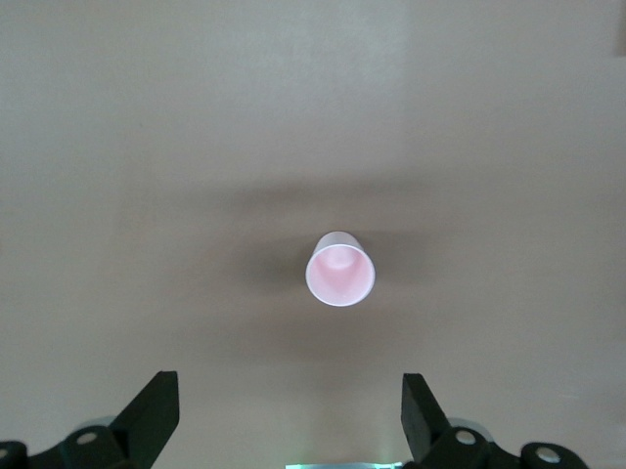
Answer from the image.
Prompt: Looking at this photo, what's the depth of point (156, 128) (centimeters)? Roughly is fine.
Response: About 46 centimeters.

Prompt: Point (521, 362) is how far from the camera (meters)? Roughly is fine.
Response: It's about 0.56 meters away.

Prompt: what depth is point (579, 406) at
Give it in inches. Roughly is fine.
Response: That's 23 inches.

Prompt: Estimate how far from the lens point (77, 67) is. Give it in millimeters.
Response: Depth: 435 millimeters.

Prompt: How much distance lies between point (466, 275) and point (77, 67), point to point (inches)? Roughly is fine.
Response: ~21 inches

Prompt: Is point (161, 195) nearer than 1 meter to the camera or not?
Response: yes

